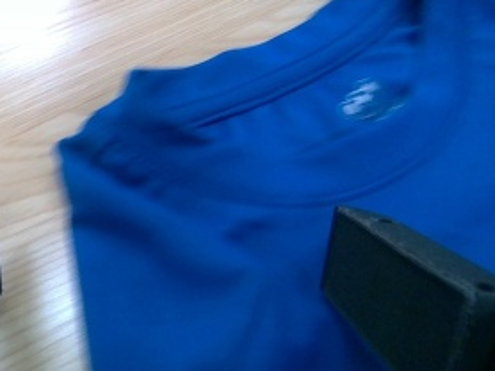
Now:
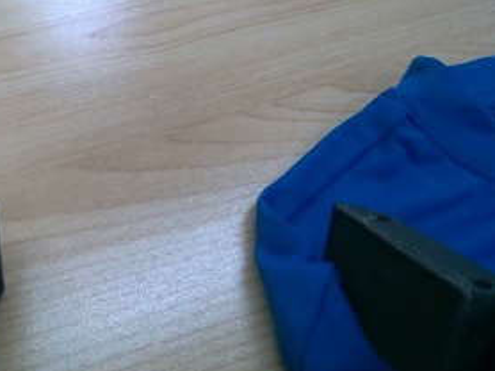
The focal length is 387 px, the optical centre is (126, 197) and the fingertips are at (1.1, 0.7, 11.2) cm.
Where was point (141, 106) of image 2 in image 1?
out of view
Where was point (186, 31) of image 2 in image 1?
out of view
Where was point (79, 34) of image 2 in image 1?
out of view
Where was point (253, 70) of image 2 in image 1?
out of view
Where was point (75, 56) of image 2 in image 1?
out of view
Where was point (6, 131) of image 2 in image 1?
out of view
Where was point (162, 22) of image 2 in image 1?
out of view
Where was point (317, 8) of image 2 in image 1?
[73, 22]
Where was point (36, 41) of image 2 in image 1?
out of view
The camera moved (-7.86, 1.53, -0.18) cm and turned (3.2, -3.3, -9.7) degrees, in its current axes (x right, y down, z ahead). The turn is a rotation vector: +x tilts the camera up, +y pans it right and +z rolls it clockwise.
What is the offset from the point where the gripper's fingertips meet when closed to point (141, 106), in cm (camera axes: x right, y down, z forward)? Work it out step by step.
Match in image 1: out of view, so can't triangulate
Estimated depth ≈ 12.9 cm
Right of the camera = (x - centre x) · depth / focal length = (141 - 126) · 12.9 / 387 = 0.5 cm
Down from the camera = (y - centre y) · depth / focal length = (106 - 197) · 12.9 / 387 = -3.0 cm
From the fingertips = (right, down, depth) - fingertips = (0.5, -3.0, 12.9) - (1.1, 0.7, 11.2) = (-0.6, -3.7, 1.7) cm
Between the fingers? no
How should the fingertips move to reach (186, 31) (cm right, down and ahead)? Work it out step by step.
Match in image 1: out of view, so can't triangulate
Estimated depth ≈ 14.8 cm
Right of the camera = (x - centre x) · depth / focal length = (186 - 126) · 14.8 / 387 = 2.3 cm
Down from the camera = (y - centre y) · depth / focal length = (31 - 197) · 14.8 / 387 = -6.3 cm
From the fingertips = (right, down, depth) - fingertips = (2.3, -6.3, 14.8) - (1.1, 0.7, 11.2) = (1.2, -7.0, 3.6) cm
Between the fingers? no
